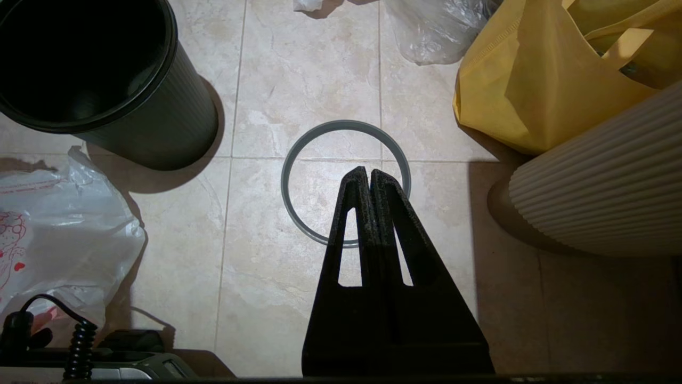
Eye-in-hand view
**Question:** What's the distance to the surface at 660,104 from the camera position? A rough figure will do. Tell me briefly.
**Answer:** The surface at 660,104 is at a depth of 32 centimetres.

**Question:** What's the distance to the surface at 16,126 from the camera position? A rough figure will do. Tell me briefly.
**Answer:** The surface at 16,126 is at a depth of 69 centimetres.

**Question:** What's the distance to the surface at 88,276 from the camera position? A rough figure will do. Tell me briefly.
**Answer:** The surface at 88,276 is at a depth of 56 centimetres.

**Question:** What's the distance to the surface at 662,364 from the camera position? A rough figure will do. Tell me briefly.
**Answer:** The surface at 662,364 is at a depth of 62 centimetres.

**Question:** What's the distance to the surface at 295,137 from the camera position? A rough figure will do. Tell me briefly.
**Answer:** The surface at 295,137 is at a depth of 69 centimetres.

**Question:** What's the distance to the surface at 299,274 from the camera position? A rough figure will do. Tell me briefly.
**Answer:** The surface at 299,274 is at a depth of 64 centimetres.

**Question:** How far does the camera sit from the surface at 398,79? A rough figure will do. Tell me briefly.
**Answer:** Looking through the camera, the surface at 398,79 is about 72 centimetres away.

